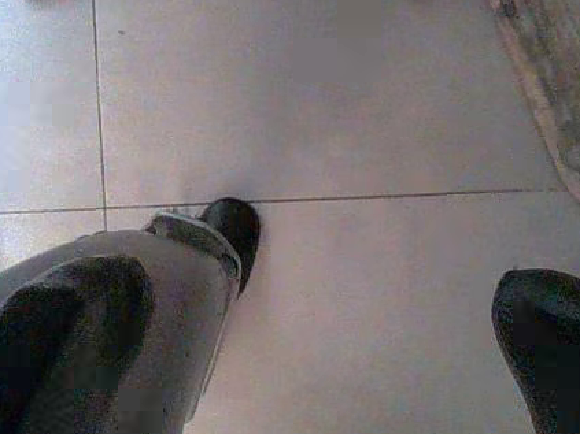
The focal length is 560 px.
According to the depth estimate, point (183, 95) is 60.6 centimetres from the camera.
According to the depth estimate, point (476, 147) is 62.2 centimetres from the camera.
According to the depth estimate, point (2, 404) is 6.3 centimetres from the camera.
